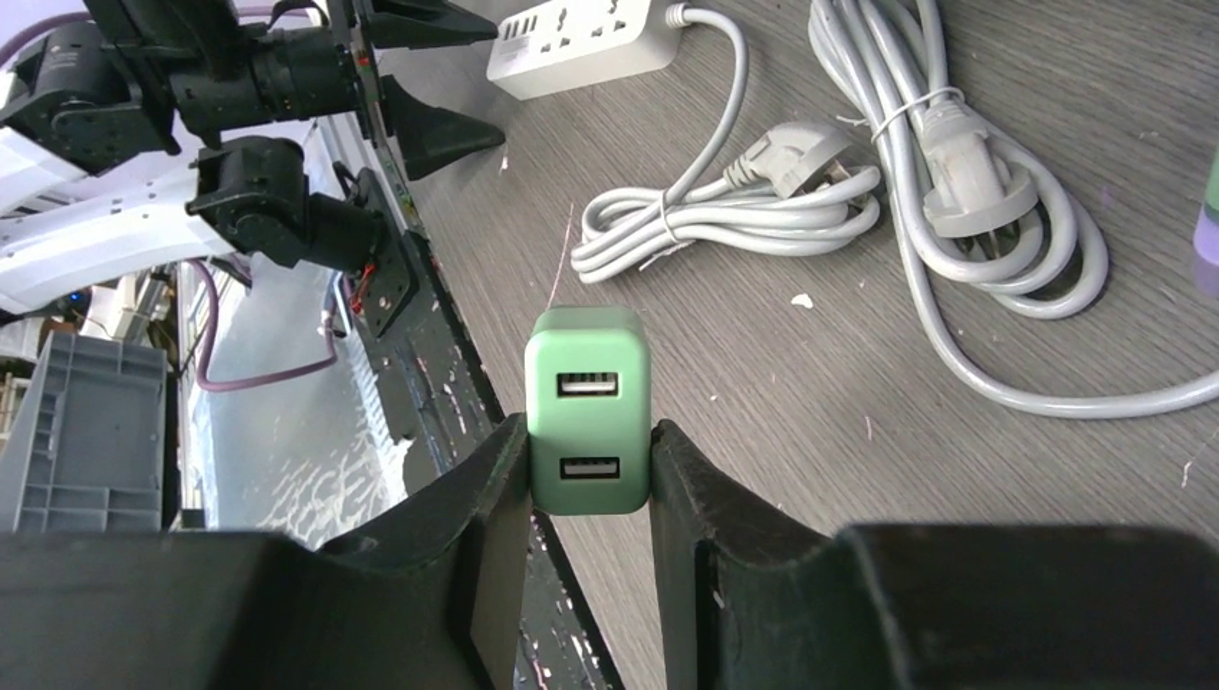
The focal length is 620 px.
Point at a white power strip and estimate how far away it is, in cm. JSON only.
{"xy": [572, 43], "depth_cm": 39.3}
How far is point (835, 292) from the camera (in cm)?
27.3
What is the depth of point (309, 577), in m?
0.04
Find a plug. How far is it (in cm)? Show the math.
Position in the image: (585, 351)
Edge pixels: (526, 411), (650, 411)
Apparent span = 650 - 526 = 124 px
Physical span ≈ 2.5 cm
Depth = focal length × physical span / apparent span = 620 × 2.5 / 124 = 12.5 cm
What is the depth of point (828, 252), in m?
0.26
